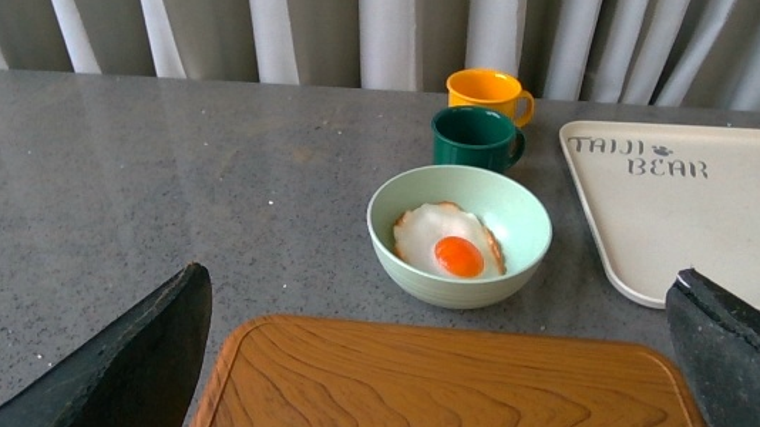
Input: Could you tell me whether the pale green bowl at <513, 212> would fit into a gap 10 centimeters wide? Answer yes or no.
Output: no
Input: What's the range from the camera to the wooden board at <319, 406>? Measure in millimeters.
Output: about 324 millimeters
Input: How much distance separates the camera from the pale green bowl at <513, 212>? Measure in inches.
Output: about 17.2 inches
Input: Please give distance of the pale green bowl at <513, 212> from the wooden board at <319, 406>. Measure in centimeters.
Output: about 20.5 centimeters
